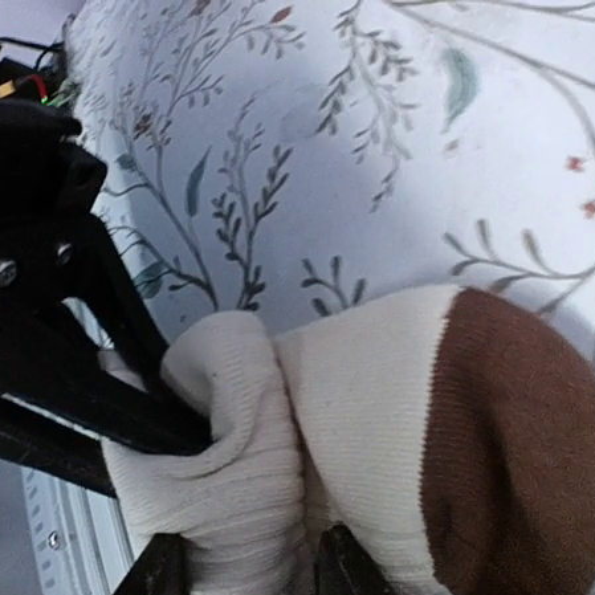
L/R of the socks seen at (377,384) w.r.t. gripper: Right
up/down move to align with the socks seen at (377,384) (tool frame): 4.2 centimetres up
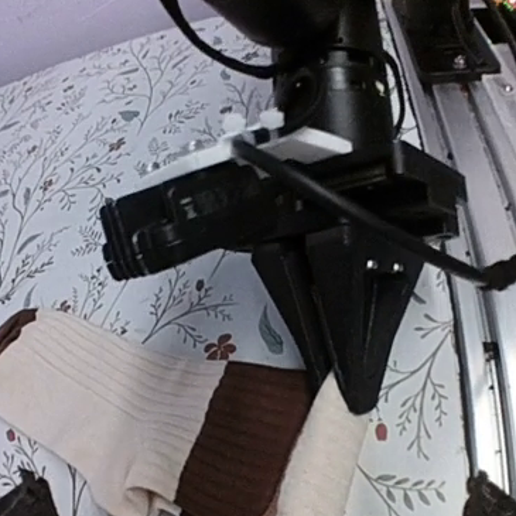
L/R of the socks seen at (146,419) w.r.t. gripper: Left
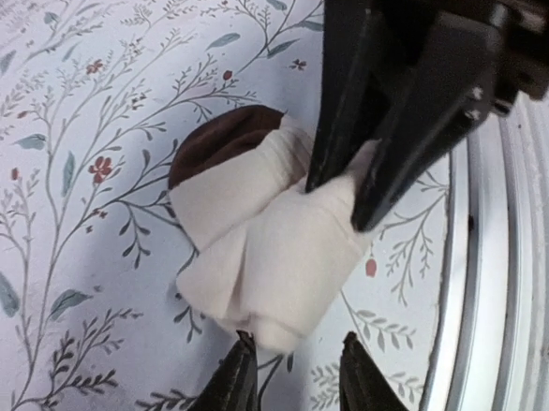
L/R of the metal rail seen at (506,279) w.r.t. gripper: Right
